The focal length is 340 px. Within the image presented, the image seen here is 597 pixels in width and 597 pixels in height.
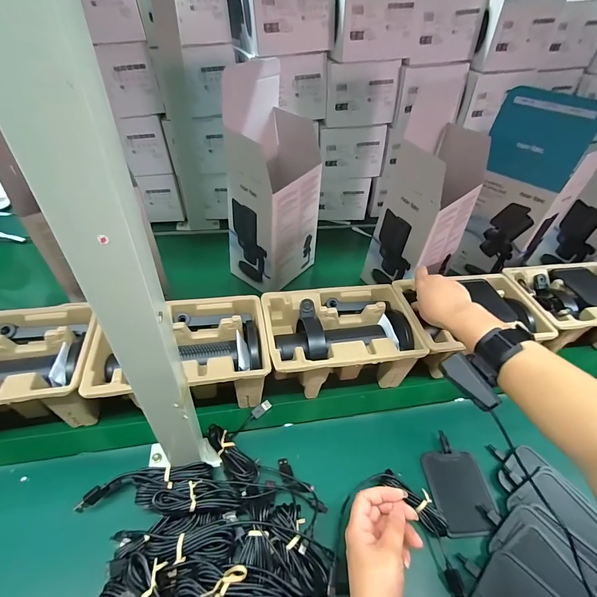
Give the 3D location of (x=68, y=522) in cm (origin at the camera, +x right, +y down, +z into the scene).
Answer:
(-30.9, 30.2, 45.2)

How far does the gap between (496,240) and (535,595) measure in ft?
1.827

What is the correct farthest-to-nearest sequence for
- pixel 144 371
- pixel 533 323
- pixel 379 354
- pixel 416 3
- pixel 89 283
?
pixel 416 3 > pixel 533 323 > pixel 379 354 > pixel 144 371 > pixel 89 283

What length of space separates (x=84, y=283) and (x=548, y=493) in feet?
1.823

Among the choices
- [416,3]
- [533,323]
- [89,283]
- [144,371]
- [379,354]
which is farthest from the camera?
[416,3]

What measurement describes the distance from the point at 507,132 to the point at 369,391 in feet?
1.676

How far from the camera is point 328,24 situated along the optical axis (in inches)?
23.50

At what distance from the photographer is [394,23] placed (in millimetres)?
603

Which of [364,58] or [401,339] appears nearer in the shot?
[401,339]

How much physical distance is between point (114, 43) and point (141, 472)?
669 mm

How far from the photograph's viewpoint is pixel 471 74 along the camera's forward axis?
2.266 ft

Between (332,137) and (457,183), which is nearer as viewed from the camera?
(457,183)

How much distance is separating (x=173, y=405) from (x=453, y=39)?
81.5cm

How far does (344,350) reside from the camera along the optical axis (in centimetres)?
46.1

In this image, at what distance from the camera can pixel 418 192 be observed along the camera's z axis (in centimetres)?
52.7

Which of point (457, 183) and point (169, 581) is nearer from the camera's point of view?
point (169, 581)

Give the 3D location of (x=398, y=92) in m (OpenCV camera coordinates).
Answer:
(0.205, -0.423, 0.689)

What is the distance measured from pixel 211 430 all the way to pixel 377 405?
10.27 inches

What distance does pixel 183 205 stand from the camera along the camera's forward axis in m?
0.772

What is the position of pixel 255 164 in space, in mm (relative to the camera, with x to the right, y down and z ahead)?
(-63, -198, 496)

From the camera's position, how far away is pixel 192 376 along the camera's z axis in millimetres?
406

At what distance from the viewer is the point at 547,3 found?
636 millimetres

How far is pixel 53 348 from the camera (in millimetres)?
451
